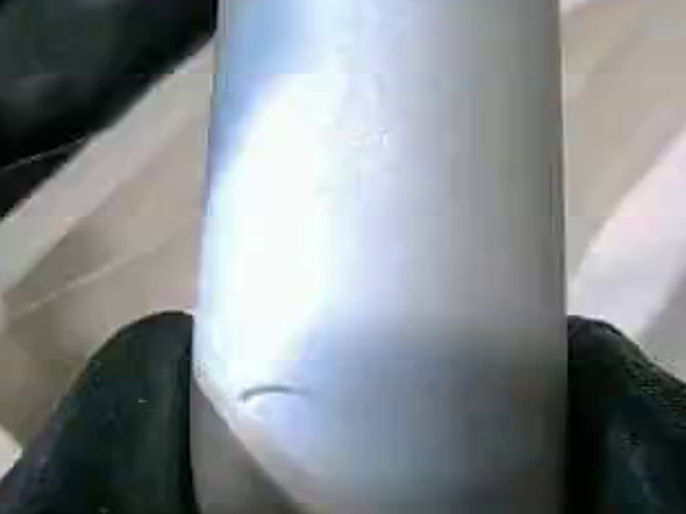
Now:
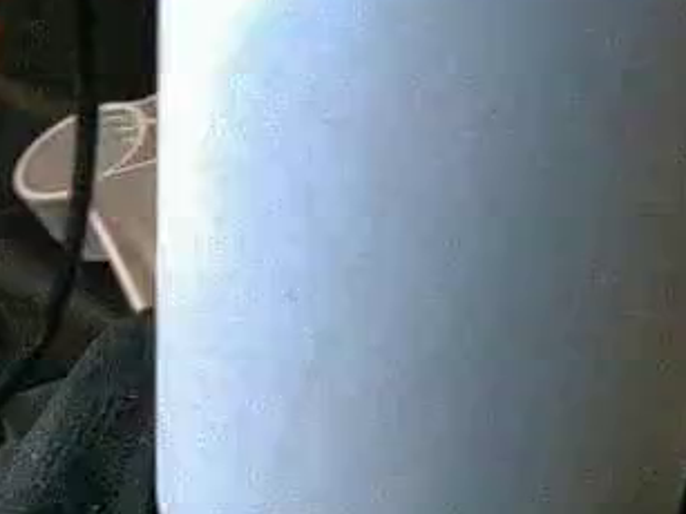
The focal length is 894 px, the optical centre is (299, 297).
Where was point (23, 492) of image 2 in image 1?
on the gripper
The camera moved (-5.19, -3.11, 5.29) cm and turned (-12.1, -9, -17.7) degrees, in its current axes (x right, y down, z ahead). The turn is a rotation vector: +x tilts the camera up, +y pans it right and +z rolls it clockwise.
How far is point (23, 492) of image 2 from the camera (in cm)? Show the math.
Same point in image 1: it moves with the camera, so can't triangulate
Estimated depth: about 7.0 cm
